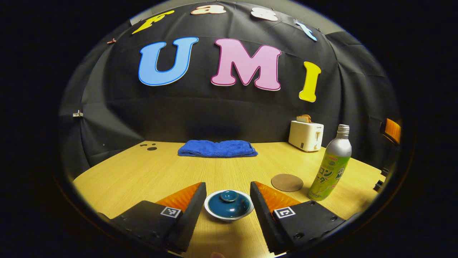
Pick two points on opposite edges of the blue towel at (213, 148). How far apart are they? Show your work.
True size ≈ 34.1 cm
Opposite edges: (179, 148), (254, 148)
Apparent size = 254 - 179 = 75 px
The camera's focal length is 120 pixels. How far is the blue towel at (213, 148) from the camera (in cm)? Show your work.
Distance = focal length × true size / apparent size = 120 × 34.1 / 75 = 54.6 cm
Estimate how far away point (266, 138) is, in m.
0.709
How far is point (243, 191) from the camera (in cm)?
24.5
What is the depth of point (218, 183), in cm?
28.0
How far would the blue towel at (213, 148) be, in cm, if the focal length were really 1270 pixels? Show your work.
Distance = focal length × true size / apparent size = 1270 × 34.1 / 75 = 577.4 cm
